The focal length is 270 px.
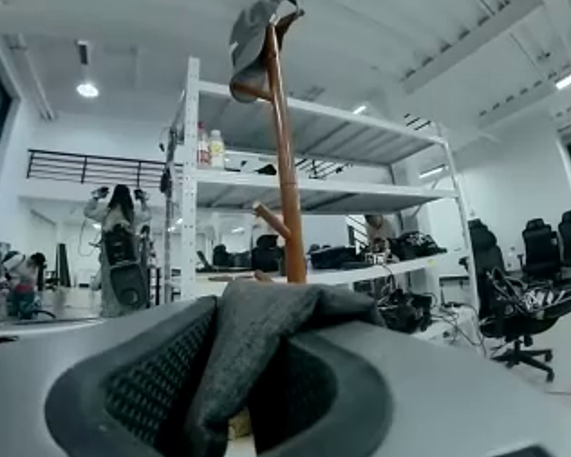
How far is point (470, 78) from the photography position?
2.65 metres

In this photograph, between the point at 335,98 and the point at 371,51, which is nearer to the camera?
the point at 371,51

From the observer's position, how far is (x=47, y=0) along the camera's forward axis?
938 mm

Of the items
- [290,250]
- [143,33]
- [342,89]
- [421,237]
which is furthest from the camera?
[342,89]

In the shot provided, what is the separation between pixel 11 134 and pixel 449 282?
9.14m

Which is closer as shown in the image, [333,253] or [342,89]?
[333,253]

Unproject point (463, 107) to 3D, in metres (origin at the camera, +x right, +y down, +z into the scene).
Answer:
(2.525, -1.501, 3.326)

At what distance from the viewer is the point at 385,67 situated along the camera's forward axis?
251.3 cm

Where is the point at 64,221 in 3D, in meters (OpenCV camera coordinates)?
(-4.801, 0.078, 4.835)

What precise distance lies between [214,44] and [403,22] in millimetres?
1644

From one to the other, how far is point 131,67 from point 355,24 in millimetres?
3984

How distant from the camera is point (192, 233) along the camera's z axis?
36.27 inches

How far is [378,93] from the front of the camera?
2.75 m

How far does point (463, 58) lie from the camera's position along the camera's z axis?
218.2 cm

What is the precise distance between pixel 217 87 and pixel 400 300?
172.7 centimetres

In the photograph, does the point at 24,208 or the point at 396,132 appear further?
the point at 24,208

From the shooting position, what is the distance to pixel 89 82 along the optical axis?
385.9 cm

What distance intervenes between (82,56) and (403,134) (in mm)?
4951

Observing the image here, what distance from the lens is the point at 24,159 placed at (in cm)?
411.4

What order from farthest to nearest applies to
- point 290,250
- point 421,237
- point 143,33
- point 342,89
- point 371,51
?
1. point 342,89
2. point 371,51
3. point 421,237
4. point 143,33
5. point 290,250

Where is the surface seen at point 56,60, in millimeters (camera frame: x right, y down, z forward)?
(-3986, -2827, 3098)

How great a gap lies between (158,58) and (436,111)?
14.299 feet

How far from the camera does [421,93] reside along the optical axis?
2866 millimetres
